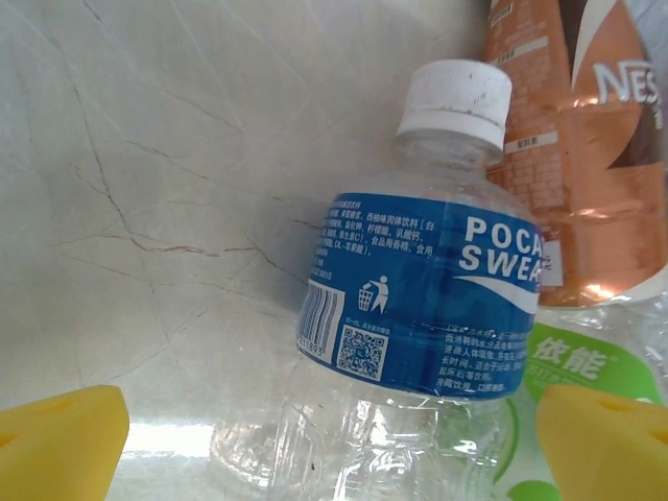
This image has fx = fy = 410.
In 'from the camera, the blue-labelled bottle @ <418, 303> is on the ___ of the brown-labelled bottle @ <585, 146>', which option is correct, right or left? Answer in JSON.
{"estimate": "left"}
Which of the green-labelled bottle @ <585, 365> or the brown-labelled bottle @ <585, 146> sits with a smaller gap to the image's upper border? Answer in JSON.
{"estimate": "the brown-labelled bottle"}
Taking the gripper as zero, is the green-labelled bottle @ <585, 365>'s sideways error toward the camera's right or left? Answer in JSON.
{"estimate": "right"}
If this photo were printed across a two-page spread, which page would the brown-labelled bottle @ <585, 146> be on, left or right? Answer in JSON.
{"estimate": "right"}
Should someone behind the camera, looking the same way, grab the green-labelled bottle @ <585, 365> with their left or right hand to avoid reaching across their body? Answer in JSON.
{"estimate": "right"}
